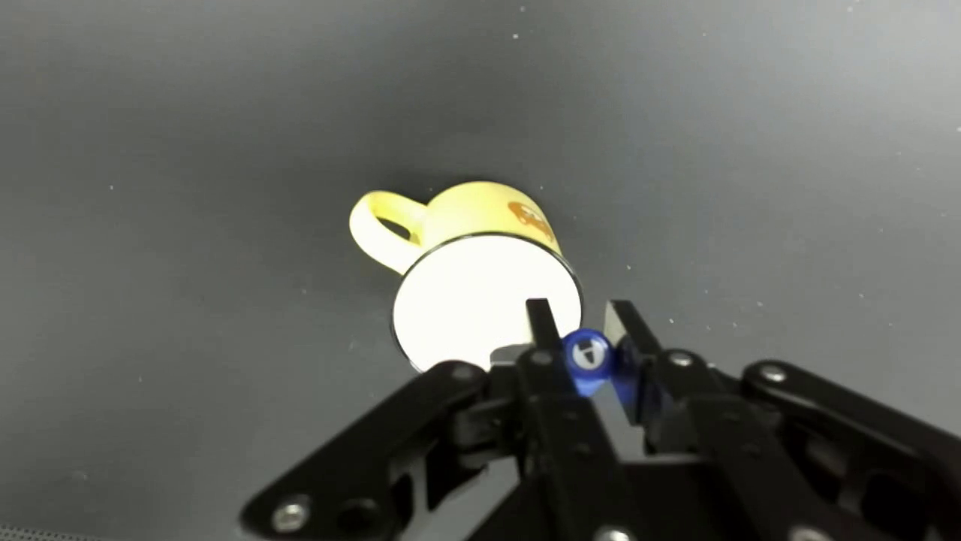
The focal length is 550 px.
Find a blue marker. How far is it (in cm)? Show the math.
Position in the image: (588, 352)
Endpoints: (576, 329), (602, 384)
Span in pixels = √((602 - 576)² + (384 - 329)²) = 61 px
Real span ≈ 1.6 cm
Depth = focal length · real span / span in pixels = 550 · 1.6 / 61 = 14.4 cm
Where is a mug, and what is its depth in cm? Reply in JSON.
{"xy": [478, 261], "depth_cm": 24.6}
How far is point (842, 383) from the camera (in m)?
0.42
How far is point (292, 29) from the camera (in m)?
0.28
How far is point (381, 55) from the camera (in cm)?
28.7
